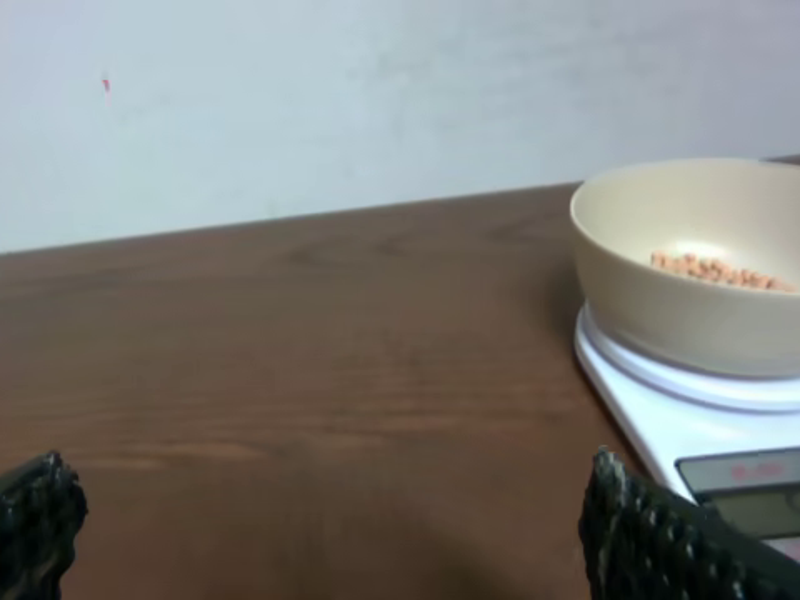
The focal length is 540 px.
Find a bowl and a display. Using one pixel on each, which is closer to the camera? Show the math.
Bowl: at (762, 215), depth ≈ 33.3 cm
Display: at (792, 510), depth ≈ 23.0 cm
Depths: 23.0 < 33.3
Closer to the camera: display
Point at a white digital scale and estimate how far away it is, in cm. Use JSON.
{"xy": [749, 444], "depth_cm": 25.5}
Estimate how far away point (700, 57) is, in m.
0.542
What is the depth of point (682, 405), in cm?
27.8
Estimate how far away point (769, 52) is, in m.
0.542
